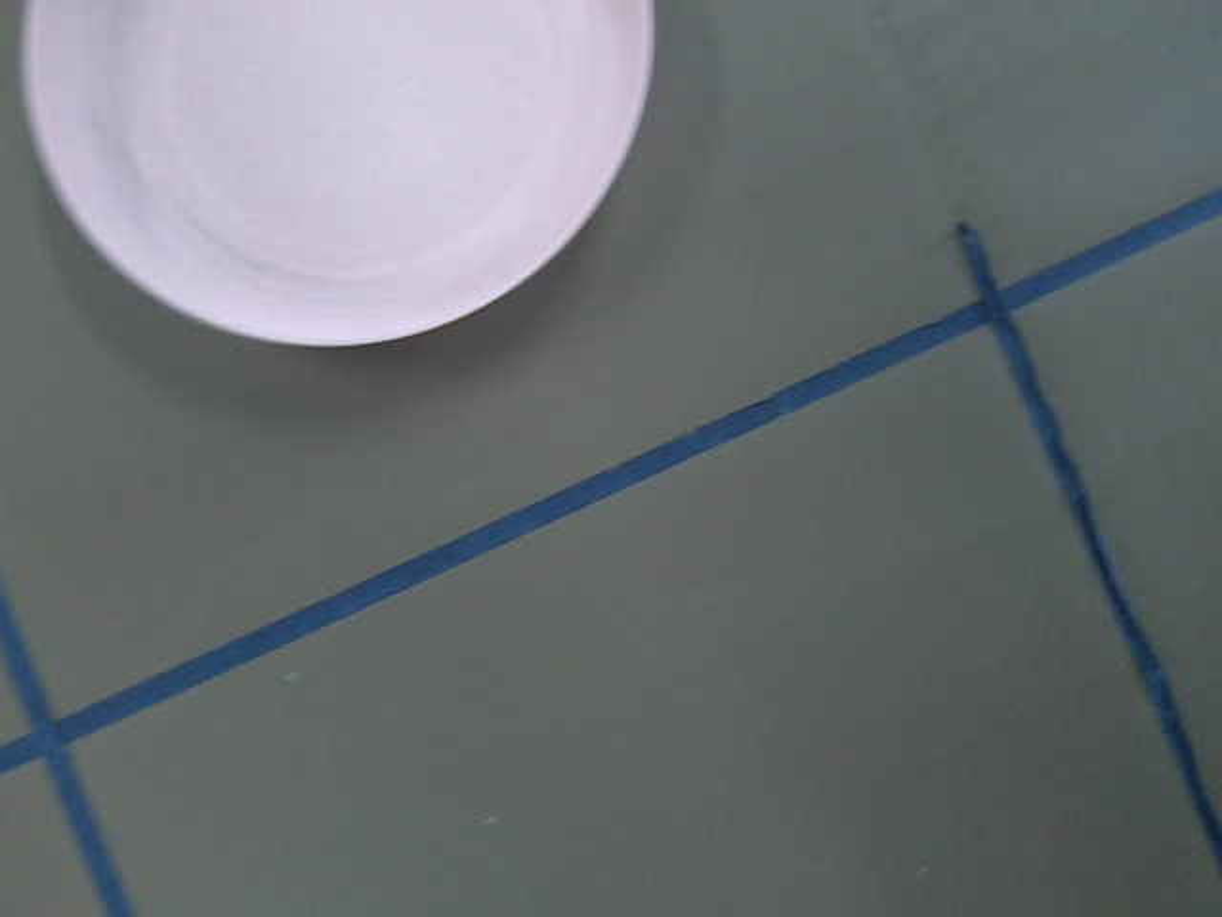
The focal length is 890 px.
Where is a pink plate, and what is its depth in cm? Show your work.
Pixel: (335, 155)
Opposite edges: (46, 172), (617, 172)
Apparent size = 617 - 46 = 571 px
Real size ≈ 21.9 cm
Distance from the camera = focal length · real size / apparent size = 890 · 21.9 / 571 = 34.1 cm
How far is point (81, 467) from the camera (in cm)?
36.0
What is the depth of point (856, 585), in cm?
36.7
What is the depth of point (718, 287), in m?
0.369
